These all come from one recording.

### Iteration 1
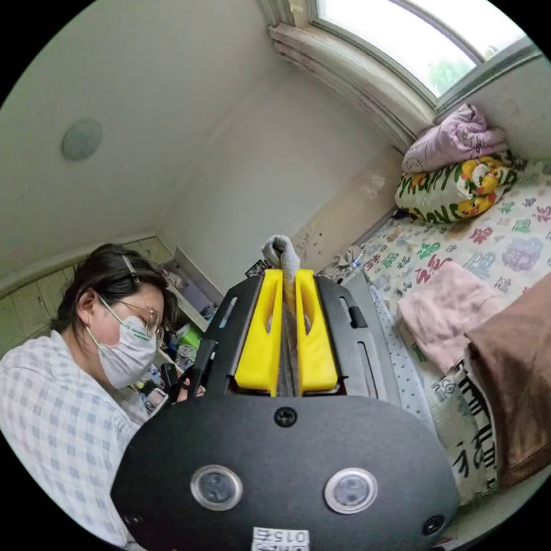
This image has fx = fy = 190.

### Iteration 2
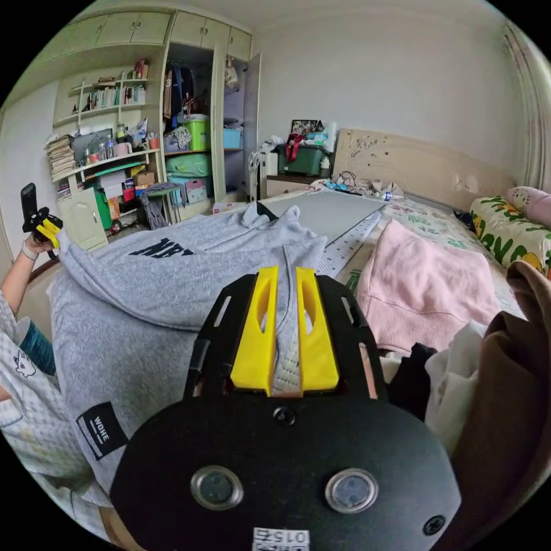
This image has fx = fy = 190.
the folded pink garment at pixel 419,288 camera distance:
0.30 m
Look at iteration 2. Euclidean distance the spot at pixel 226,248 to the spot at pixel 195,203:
2.56 m
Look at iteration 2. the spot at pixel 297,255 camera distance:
0.50 m
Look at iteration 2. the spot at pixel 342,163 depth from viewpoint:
2.02 m
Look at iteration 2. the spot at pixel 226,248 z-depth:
0.54 m
